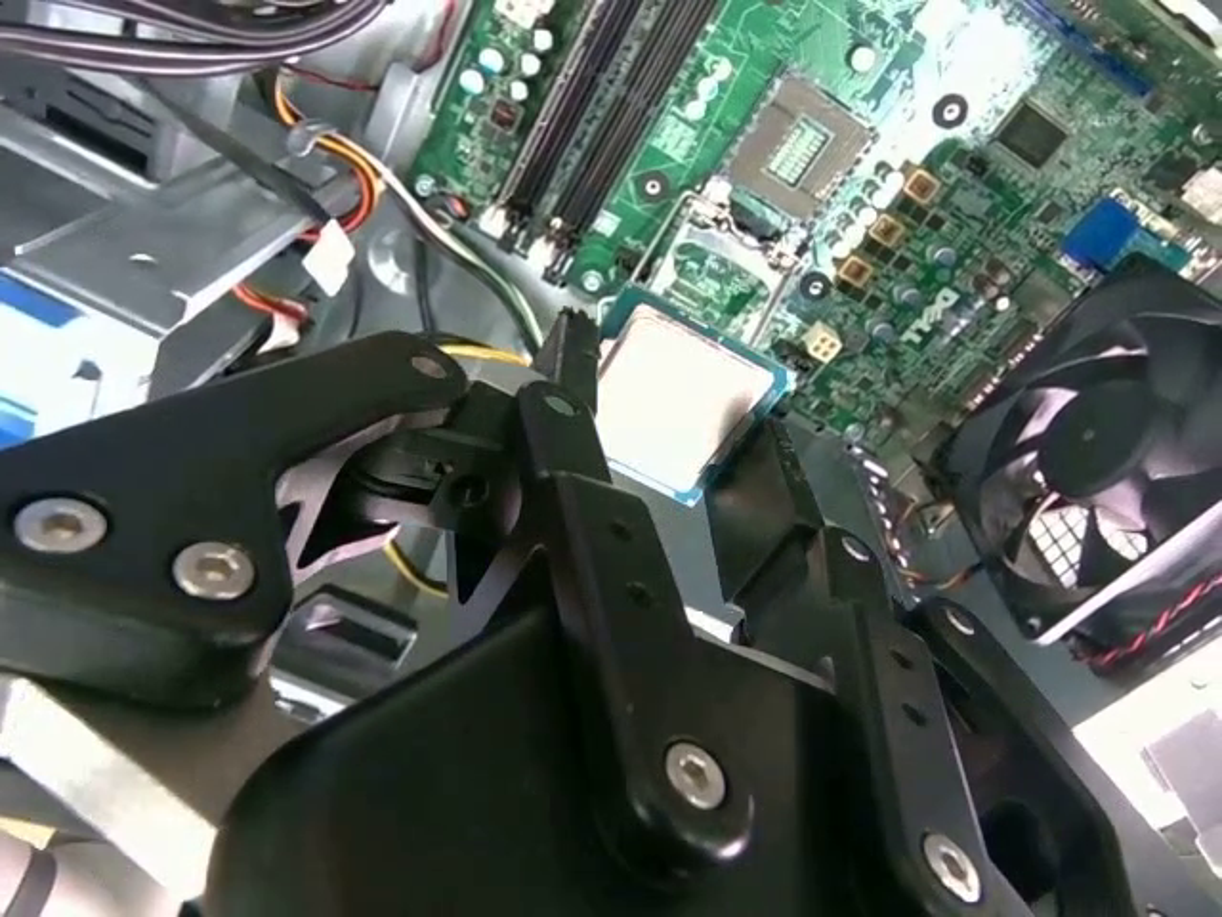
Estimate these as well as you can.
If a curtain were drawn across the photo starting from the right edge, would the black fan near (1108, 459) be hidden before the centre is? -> yes
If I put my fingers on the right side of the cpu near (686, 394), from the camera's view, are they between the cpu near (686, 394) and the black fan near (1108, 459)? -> yes
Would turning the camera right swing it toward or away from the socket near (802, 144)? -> toward
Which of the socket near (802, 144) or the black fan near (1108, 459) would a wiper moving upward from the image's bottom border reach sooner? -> the black fan
